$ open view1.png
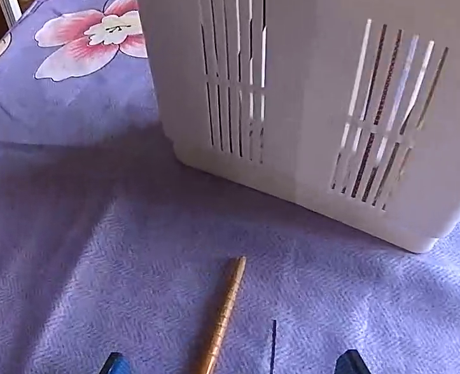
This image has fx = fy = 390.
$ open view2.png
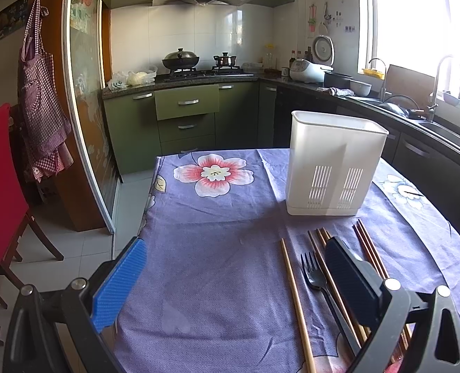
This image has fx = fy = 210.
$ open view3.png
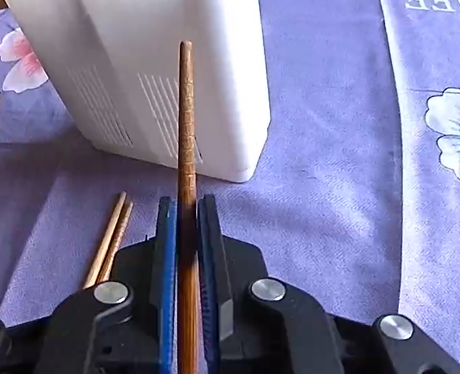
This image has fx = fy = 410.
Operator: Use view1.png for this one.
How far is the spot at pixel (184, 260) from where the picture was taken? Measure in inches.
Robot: 6.2
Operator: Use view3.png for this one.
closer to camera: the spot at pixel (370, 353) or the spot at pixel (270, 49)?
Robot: spot at pixel (370, 353)
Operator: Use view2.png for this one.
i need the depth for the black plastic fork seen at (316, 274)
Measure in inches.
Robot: 9.4
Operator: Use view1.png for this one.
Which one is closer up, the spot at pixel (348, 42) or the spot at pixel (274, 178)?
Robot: spot at pixel (348, 42)
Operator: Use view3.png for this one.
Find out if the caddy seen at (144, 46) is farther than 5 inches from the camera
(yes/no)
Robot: yes
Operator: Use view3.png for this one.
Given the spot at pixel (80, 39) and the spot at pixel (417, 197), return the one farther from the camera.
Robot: spot at pixel (417, 197)
